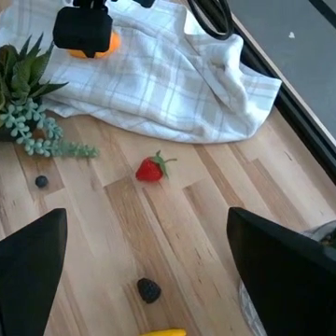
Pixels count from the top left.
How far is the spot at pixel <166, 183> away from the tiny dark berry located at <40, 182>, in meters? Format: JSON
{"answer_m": 0.161}

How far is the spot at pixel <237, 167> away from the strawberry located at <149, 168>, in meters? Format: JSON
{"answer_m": 0.122}

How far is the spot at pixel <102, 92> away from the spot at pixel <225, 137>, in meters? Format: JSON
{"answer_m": 0.176}

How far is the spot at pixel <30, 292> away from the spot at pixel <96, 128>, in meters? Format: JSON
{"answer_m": 0.359}

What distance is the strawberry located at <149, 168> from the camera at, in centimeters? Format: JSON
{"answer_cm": 37.5}

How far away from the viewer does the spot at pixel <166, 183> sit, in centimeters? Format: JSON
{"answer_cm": 39.5}

